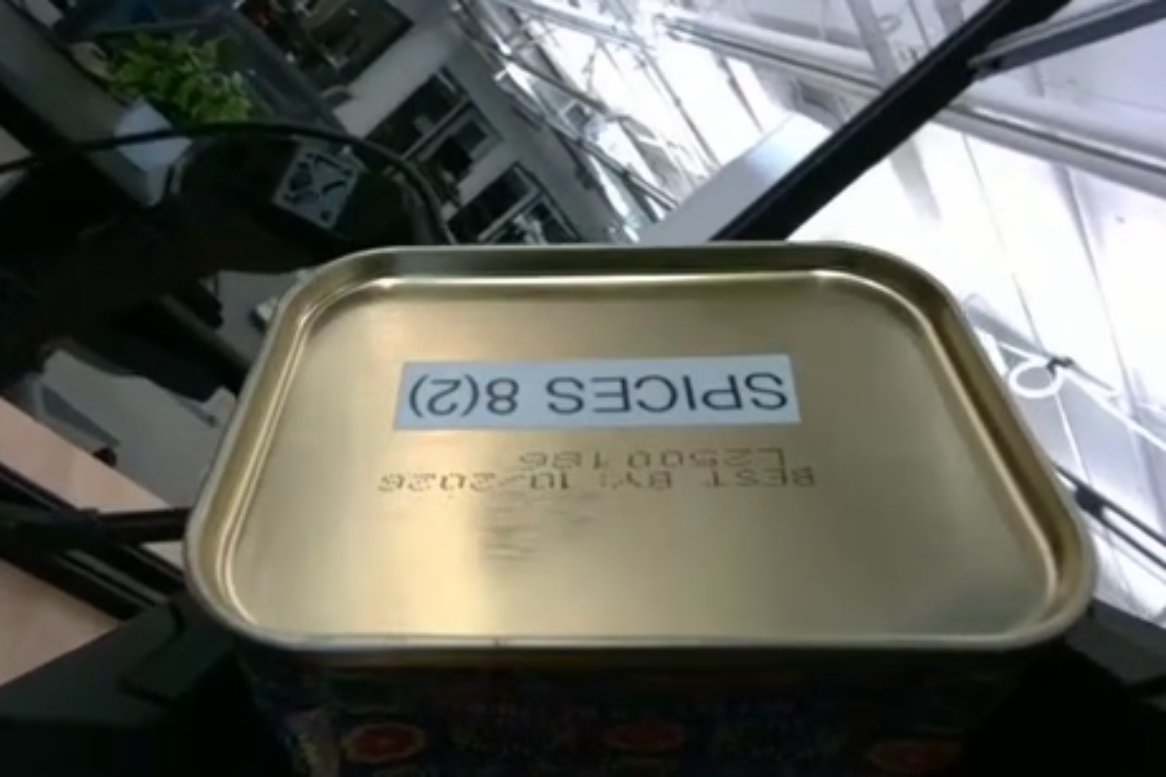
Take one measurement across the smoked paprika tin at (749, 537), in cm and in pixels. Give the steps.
Actual size ≈ 7.3 cm
Edge pixels: (188, 537), (1083, 537)
Size in pixels = 1083 − 188 = 895 px
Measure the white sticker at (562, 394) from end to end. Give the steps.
Actual size ≈ 3.7 cm
Edge pixels: (397, 398), (792, 389)
Size in pixels = √((792 − 397)² + (398 − 389)²) = 395 px
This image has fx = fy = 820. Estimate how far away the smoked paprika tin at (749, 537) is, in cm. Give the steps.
Depth = focal length × actual size / size in pixels = 820 × 7.3 / 895 = 6.7 cm
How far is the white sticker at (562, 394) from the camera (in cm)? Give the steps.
Depth = focal length × actual size / size in pixels = 820 × 3.7 / 395 = 7.7 cm
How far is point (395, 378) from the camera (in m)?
0.078
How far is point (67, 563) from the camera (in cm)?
62.7
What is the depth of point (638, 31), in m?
4.948
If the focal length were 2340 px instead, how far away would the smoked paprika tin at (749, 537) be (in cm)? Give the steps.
Depth = focal length × actual size / size in pixels = 2340 × 7.3 / 895 = 19.1 cm
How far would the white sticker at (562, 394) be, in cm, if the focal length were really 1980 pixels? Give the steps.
Depth = focal length × actual size / size in pixels = 1980 × 3.7 / 395 = 18.5 cm
